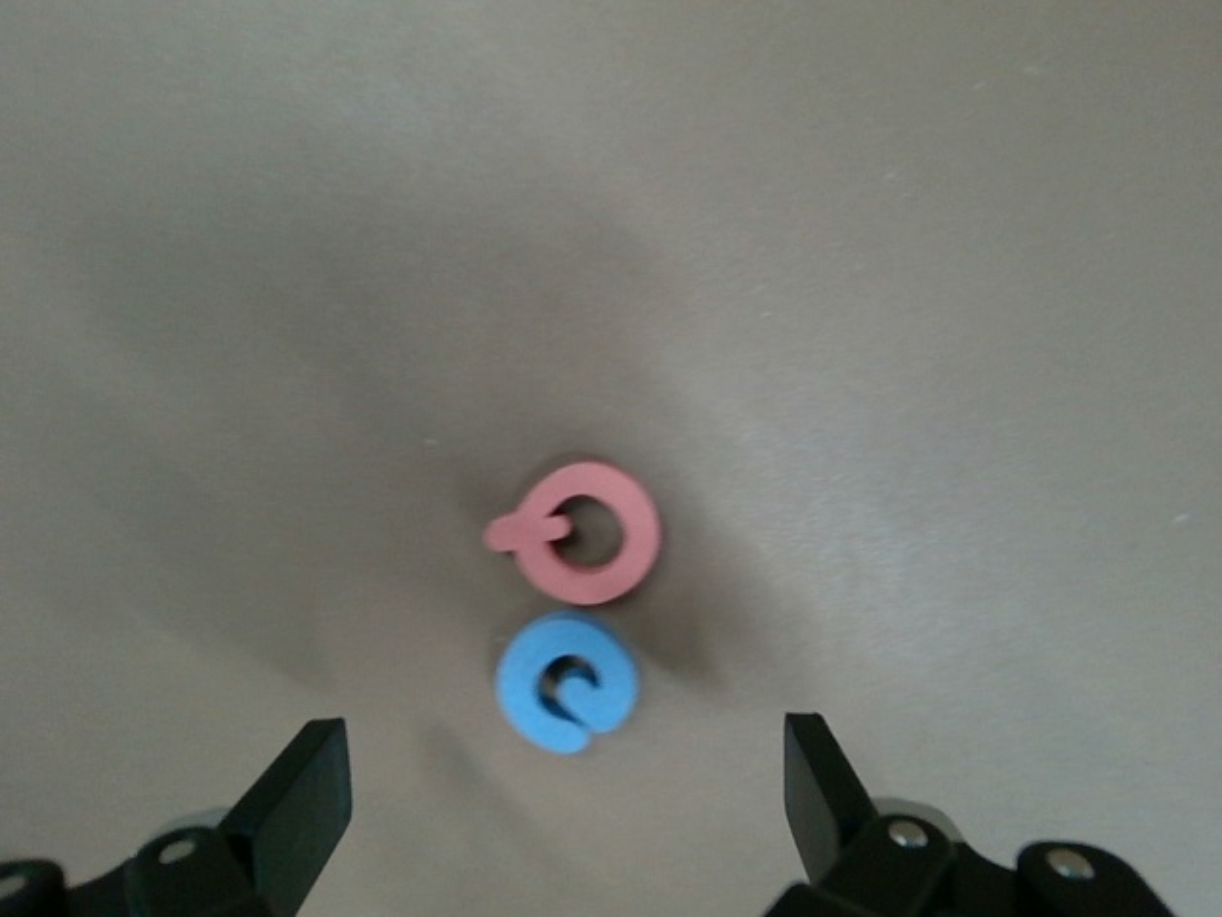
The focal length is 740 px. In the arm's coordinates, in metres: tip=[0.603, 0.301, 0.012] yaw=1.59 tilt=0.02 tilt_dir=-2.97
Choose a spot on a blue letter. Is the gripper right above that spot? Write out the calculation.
Blue letter: pixel (566, 684)
Where the gripper would land: (569, 712)
Error right in the picture ≈ -0.001 m
Error up in the picture ≈ 0.006 m
Picture right, in the arm's axes = (cos(yaw), sin(yaw)) = (cos(1.59), sin(1.59)) = (-0.019, 1.000)
Picture up, in the arm's axes = (-sin(yaw), cos(yaw)) = (-1.000, -0.019)
Move = error right * picture right + error up * picture up = -0.001 * (-0.019, 1.000) + 0.006 * (-1.000, -0.019) = (-0.006, -0.001) m
Goal = tip + move = (0.603, 0.301) + (-0.006, -0.001) = (0.597, 0.300) m
Distance to move = sqrt((-0.006)^2 + (-0.001)^2) = 0.006 m
Lined up (within 0.02 m)? 0.006 < 0.02, so yes
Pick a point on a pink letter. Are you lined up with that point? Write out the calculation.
Pink letter: pixel (589, 533)
Where the gripper would land: (569, 712)
Error right in the picture ≈ 0.005 m
Error up in the picture ≈ 0.041 m
Picture right, in the arm's axes = (cos(yaw), sin(yaw)) = (cos(1.59), sin(1.59)) = (-0.019, 1.000)
Picture up, in the arm's axes = (-sin(yaw), cos(yaw)) = (-1.000, -0.019)
Move = error right * picture right + error up * picture up = 0.005 * (-0.019, 1.000) + 0.041 * (-1.000, -0.019) = (-0.041, 0.004) m
Goal = tip + move = (0.603, 0.301) + (-0.041, 0.004) = (0.562, 0.305) m
Distance to move = sqrt((-0.041)^2 + 0.004^2) = 0.041 m
Lined up (within 0.02 m)? 0.041 >= 0.02, so no
